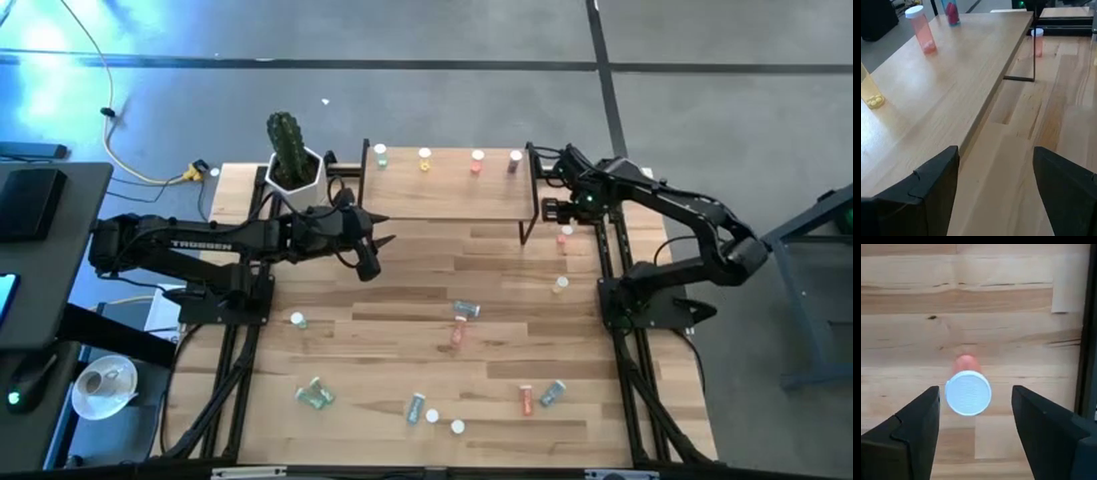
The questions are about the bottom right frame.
the white cap near 967,392 separation from fingertips:
1.6 cm.
